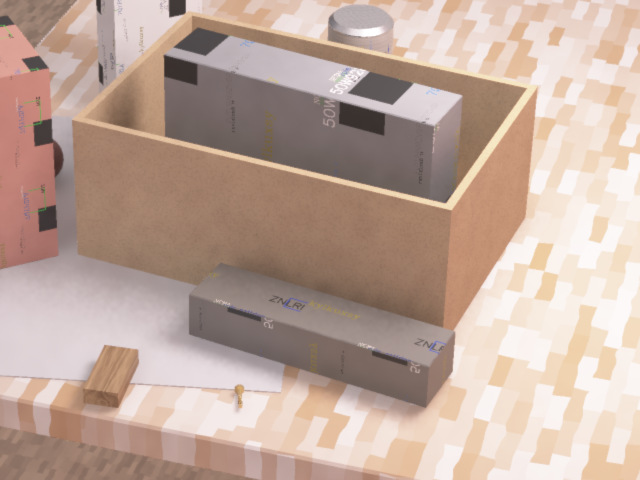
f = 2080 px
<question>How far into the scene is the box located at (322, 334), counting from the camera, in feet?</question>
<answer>4.8 feet</answer>
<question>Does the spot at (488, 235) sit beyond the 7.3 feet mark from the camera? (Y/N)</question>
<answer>N</answer>
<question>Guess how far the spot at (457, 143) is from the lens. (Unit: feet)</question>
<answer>5.0 feet</answer>
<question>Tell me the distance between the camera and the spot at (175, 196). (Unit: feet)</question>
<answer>5.1 feet</answer>
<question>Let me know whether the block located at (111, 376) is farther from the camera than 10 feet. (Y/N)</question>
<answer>N</answer>
